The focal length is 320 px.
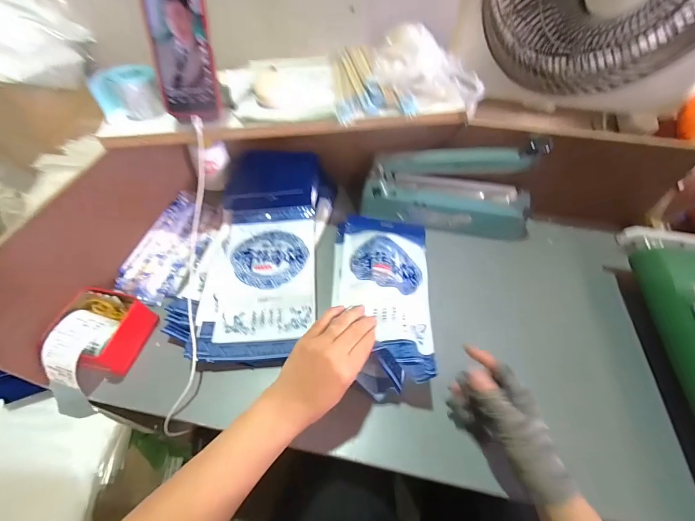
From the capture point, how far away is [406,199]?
0.601 meters

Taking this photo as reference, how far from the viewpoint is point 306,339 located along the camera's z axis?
1.165 feet

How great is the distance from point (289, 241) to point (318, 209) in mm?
103

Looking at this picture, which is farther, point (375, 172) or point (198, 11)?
point (375, 172)

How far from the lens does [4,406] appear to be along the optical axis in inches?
22.80

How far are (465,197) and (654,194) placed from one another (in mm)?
312

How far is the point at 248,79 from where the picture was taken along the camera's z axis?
556 mm

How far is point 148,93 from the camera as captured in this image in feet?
1.532

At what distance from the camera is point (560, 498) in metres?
0.311

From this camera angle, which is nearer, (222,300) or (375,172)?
(222,300)

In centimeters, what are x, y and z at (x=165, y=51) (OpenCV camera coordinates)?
(-24.5, -28.2, 43.1)

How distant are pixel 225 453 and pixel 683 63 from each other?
832 millimetres

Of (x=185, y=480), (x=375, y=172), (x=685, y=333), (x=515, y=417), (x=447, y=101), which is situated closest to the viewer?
(x=185, y=480)

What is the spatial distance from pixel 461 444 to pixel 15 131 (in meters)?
1.693

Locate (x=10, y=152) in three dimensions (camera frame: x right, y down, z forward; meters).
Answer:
(-1.269, -0.407, 1.208)

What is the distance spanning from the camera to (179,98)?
455 mm

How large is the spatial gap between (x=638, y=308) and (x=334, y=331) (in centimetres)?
47.5

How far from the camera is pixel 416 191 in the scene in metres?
0.594

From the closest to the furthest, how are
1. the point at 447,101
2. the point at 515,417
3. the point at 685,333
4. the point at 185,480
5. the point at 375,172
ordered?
the point at 185,480, the point at 515,417, the point at 685,333, the point at 447,101, the point at 375,172

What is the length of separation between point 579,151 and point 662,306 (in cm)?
31.8

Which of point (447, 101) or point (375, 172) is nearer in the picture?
point (447, 101)

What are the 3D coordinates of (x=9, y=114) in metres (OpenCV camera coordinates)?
(-1.189, -0.513, 1.127)

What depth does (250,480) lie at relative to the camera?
30.8 cm
